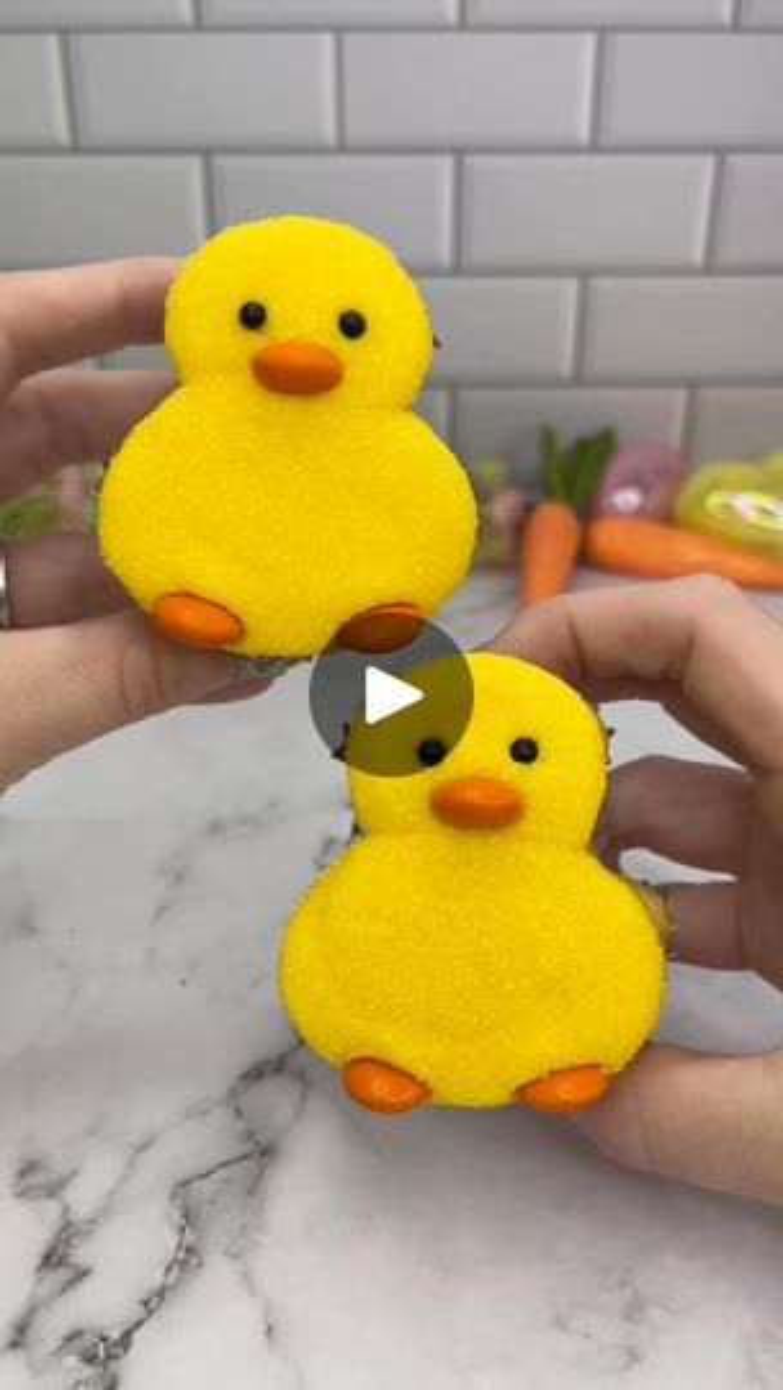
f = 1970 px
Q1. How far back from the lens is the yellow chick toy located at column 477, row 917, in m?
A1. 0.321

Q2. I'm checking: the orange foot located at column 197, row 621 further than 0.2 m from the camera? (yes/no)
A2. yes

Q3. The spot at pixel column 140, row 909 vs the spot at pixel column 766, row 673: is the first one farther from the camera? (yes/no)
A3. yes

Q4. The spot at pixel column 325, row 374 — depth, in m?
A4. 0.309

